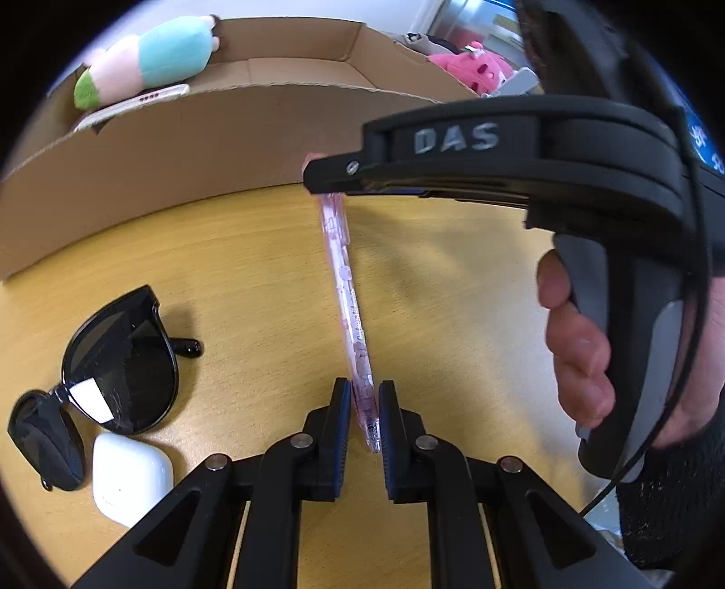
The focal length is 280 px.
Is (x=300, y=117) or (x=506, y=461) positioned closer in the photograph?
(x=506, y=461)

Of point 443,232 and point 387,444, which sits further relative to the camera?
point 443,232

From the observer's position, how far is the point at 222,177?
15.8 centimetres

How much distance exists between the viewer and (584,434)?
0.283 ft

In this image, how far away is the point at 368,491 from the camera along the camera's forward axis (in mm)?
115

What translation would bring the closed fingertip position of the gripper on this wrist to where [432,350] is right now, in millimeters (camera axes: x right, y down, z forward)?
(41, -13, 27)

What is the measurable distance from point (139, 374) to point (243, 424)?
55 mm

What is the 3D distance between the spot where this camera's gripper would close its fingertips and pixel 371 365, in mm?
16

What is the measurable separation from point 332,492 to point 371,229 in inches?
6.26

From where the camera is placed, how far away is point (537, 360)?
7.08 inches

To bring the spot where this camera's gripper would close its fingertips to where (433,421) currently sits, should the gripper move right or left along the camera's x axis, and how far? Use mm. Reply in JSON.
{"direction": "right", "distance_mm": 38}

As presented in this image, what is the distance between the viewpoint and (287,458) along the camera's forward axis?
0.067 meters

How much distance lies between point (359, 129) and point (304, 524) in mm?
236

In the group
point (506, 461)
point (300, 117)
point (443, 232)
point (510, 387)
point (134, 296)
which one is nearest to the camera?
point (506, 461)

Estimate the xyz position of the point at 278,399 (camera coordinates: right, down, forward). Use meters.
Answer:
(-0.039, 0.041, 0.123)

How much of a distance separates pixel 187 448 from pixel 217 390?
0.109ft

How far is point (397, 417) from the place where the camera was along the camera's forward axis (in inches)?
3.64

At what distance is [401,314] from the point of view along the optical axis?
0.161 meters

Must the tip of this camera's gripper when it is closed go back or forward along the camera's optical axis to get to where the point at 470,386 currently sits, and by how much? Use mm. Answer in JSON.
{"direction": "forward", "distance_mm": 23}

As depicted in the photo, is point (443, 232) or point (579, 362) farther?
point (443, 232)

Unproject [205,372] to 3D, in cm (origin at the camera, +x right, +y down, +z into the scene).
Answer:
(-7.6, 2.9, 11.7)

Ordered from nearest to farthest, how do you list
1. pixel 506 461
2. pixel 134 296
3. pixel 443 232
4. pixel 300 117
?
1. pixel 506 461
2. pixel 134 296
3. pixel 300 117
4. pixel 443 232

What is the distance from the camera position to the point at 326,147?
0.559 feet

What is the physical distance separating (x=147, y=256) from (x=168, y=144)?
6.8cm

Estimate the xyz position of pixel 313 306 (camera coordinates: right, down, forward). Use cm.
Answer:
(-2.6, -0.3, 14.8)

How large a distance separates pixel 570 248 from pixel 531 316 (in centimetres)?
13.9

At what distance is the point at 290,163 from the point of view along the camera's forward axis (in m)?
0.173
